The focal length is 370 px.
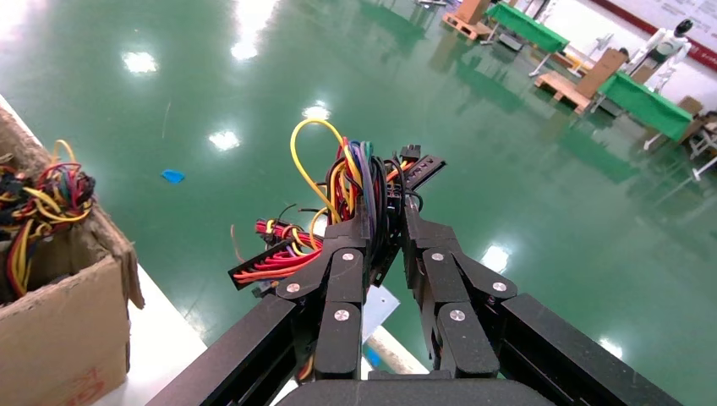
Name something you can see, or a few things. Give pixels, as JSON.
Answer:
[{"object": "wires", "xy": [351, 182]}]

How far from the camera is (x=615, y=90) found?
11.147ft

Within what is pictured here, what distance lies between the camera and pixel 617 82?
132.12 inches
